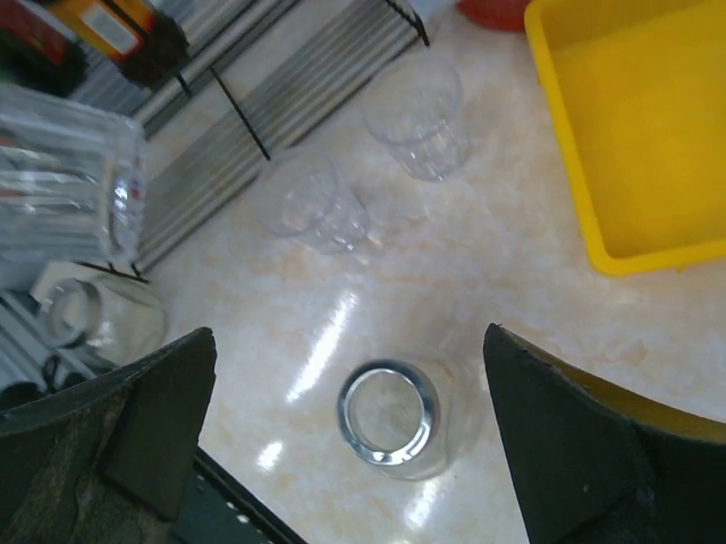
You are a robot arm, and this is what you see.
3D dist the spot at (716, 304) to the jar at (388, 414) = 25.7 cm
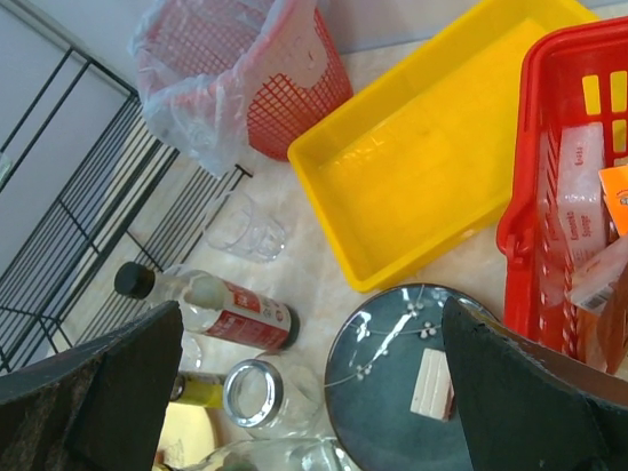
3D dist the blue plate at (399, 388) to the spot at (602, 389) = 43.2 cm
